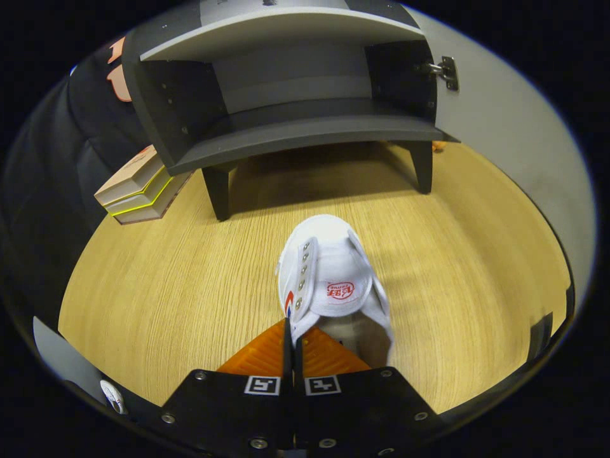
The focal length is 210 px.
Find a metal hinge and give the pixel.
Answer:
(446,72)

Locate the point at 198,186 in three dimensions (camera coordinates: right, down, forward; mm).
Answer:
(-202, -95, 355)

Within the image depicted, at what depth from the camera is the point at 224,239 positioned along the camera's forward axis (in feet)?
0.820

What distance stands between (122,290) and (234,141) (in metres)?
0.293

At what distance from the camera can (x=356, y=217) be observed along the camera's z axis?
0.807 feet

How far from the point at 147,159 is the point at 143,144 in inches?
21.31

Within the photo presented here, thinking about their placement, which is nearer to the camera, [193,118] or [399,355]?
[399,355]

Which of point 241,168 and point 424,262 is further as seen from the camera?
point 241,168

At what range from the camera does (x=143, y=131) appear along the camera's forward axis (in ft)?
1.802

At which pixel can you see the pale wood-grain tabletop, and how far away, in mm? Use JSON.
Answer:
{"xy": [168, 306], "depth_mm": 189}

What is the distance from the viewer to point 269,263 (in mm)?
217

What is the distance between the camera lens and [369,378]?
6.2 cm

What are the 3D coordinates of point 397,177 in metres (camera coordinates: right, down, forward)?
(0.142, -0.090, 0.288)

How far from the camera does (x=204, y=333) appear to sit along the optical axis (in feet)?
0.542

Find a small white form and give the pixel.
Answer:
[112, 395]

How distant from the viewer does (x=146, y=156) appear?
312 millimetres

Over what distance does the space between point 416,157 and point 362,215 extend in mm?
123

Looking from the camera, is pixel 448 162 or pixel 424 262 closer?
pixel 424 262

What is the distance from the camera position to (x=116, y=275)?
0.762 ft

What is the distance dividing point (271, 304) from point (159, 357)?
0.509 ft
